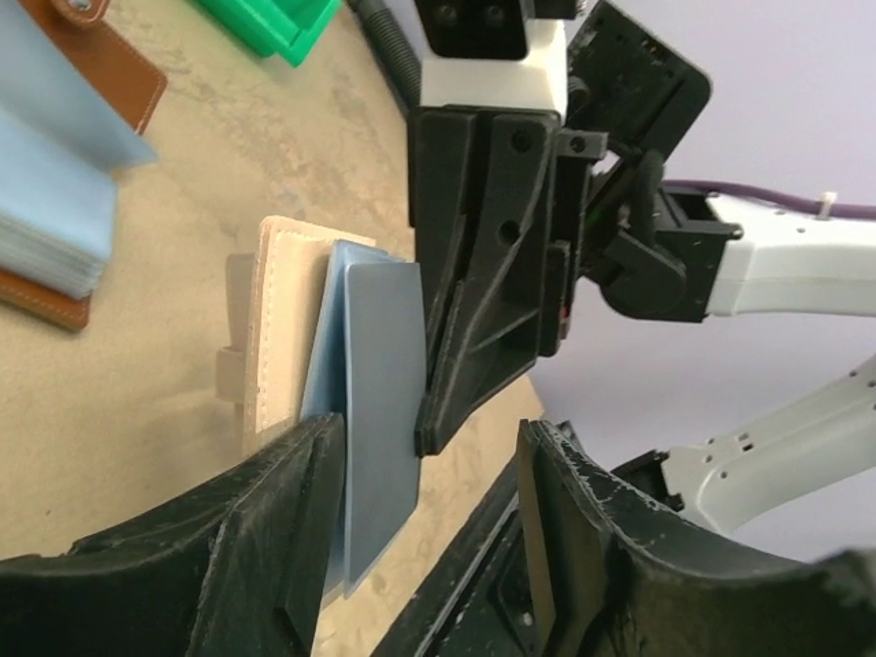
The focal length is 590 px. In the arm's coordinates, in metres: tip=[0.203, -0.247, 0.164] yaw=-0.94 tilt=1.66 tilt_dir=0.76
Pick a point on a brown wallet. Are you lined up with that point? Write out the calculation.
Brown wallet: pixel (119, 71)
Going straight down, the gripper lands at: (353, 465)
Offset right in the picture ≈ -0.116 m
Offset up in the picture ≈ 0.207 m
Picture right, in the arm's axes = (cos(yaw), sin(yaw)) = (cos(-0.94), sin(-0.94)) = (0.590, -0.808)
Picture up, in the arm's axes = (-sin(yaw), cos(yaw)) = (0.808, 0.590)
Move = offset right · picture right + offset up · picture up = -0.116 · (0.590, -0.808) + 0.207 · (0.808, 0.590) = (0.099, 0.216) m
New position = tip + move = (0.203, -0.247) + (0.099, 0.216) = (0.302, -0.031) m
Length of the move = √(0.099² + 0.216²) = 0.238 m
Lined up (within 0.02 m)? 0.238 ≥ 0.02, so no
